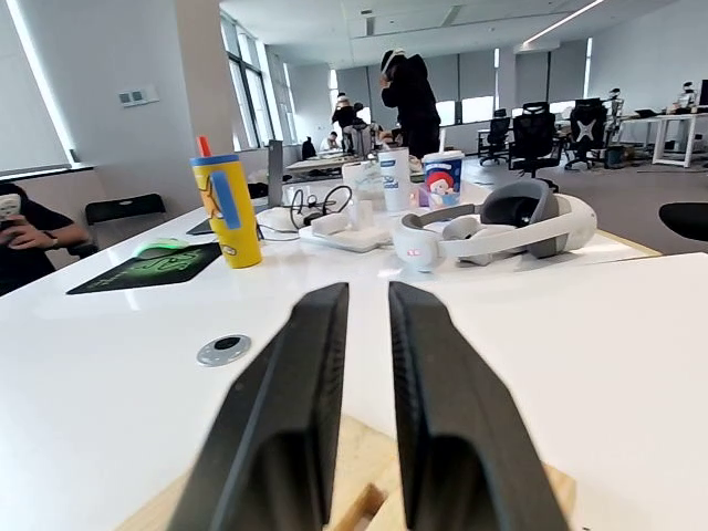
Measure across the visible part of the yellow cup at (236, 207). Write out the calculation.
Real size ≈ 7.7 cm
Edges: (210, 215), (251, 204)
Size in the image = √((251 - 210)² + (215 - 204)²) = 42 px
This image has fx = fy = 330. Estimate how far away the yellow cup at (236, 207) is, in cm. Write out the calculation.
Distance = focal length · real size / size in the image = 330 · 7.7 / 42 = 60.5 cm
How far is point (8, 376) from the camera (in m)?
0.378
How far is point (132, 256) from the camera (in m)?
0.844
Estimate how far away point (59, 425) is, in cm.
29.2
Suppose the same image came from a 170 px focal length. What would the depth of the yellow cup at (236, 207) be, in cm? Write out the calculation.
Distance = focal length · real size / size in the image = 170 · 7.7 / 42 = 31.2 cm
